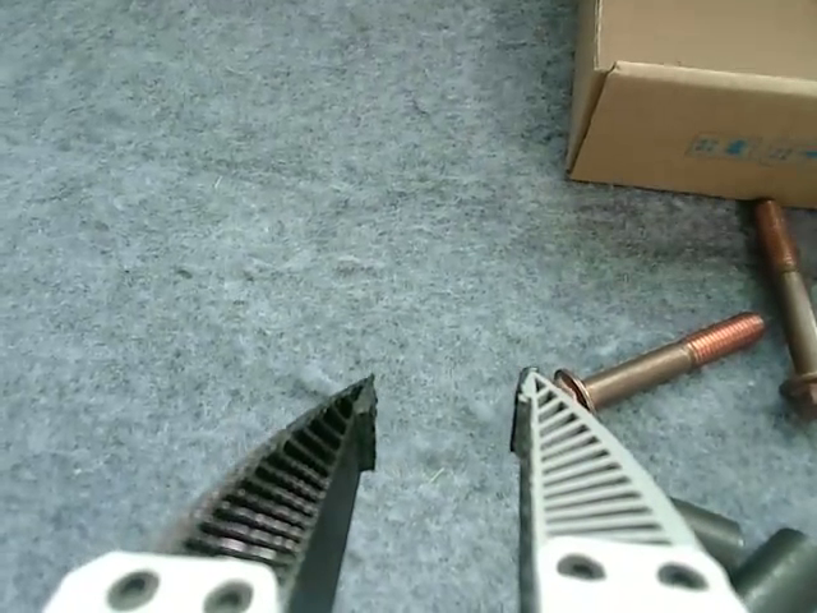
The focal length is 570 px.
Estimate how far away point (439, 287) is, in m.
0.199
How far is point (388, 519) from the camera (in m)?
0.170
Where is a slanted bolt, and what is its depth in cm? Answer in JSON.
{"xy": [663, 360], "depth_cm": 17.4}
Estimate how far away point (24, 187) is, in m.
0.232
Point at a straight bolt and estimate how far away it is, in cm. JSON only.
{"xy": [798, 313], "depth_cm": 17.8}
